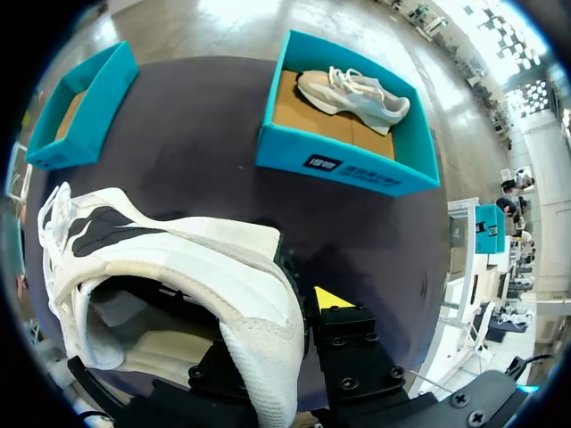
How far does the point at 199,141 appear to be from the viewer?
31.3cm

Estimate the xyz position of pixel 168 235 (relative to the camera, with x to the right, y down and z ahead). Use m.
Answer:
(-0.061, 0.008, 0.073)

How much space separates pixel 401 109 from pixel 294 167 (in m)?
0.309

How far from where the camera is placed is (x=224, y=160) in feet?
1.073

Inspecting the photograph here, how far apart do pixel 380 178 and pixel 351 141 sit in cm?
13.6

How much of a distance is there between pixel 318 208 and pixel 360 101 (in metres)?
0.261

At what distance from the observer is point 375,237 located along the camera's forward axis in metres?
0.417

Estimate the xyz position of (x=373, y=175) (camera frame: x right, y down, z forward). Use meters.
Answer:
(0.142, -0.083, 0.328)

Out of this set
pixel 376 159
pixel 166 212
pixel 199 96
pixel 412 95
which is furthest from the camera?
pixel 412 95

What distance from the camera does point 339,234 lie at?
0.388 metres

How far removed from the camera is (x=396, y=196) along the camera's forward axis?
0.446m

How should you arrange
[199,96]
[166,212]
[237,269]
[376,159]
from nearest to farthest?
[237,269] < [376,159] < [166,212] < [199,96]

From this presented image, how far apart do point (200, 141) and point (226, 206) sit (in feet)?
0.479

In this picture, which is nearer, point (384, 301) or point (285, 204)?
point (285, 204)

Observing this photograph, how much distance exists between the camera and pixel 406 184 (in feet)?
1.129

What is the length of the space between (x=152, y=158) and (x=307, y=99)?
1.222 ft

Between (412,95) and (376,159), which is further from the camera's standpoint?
(412,95)

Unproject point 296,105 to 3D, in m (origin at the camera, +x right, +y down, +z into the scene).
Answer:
(-0.003, -0.261, 0.376)

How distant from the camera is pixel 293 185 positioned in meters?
0.365

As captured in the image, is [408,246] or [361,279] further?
[408,246]

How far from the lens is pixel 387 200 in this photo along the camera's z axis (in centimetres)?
43.9

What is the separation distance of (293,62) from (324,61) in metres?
0.076

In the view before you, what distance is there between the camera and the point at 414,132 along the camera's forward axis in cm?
38.1
